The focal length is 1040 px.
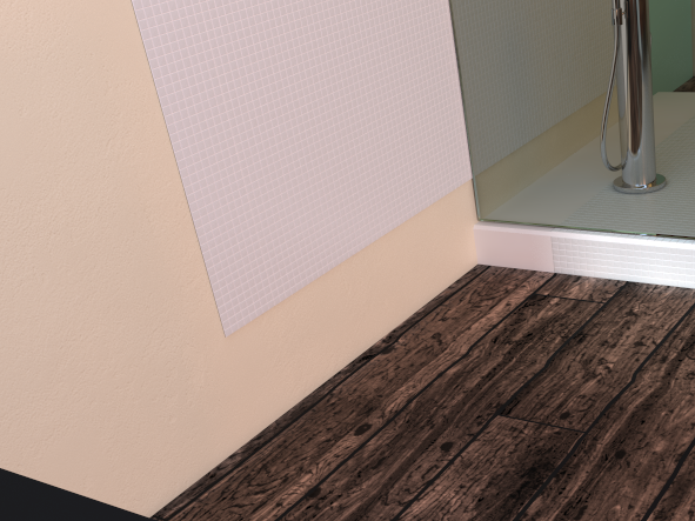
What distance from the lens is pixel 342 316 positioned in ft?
8.37

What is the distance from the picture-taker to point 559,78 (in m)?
2.68

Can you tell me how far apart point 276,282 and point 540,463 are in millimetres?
702

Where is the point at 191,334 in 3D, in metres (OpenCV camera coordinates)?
(-0.32, 0.15, 2.13)

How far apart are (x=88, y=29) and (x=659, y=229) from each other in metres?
1.55

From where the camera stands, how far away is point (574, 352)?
2468mm

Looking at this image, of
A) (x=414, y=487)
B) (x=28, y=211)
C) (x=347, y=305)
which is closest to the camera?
(x=28, y=211)

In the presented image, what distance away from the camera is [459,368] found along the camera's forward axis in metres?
2.48

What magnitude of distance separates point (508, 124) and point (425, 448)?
1.03 meters

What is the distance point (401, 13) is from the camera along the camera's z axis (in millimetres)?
2606

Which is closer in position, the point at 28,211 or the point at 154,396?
the point at 28,211

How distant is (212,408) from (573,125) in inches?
47.5

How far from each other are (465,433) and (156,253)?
750 mm

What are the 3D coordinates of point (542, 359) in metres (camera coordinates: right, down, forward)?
(0.47, 0.24, 2.46)

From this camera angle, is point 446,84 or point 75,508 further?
point 446,84

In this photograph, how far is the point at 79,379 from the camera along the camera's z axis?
1.92m

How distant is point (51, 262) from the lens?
183cm

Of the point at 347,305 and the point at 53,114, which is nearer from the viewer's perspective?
the point at 53,114

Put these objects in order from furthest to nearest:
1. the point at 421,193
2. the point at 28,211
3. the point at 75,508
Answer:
the point at 421,193 → the point at 28,211 → the point at 75,508

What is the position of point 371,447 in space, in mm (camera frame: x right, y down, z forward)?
(51, 401, 2219)

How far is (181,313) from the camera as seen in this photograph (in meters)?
2.10

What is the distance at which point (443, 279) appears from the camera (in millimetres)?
2919

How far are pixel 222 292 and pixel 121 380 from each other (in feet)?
0.99
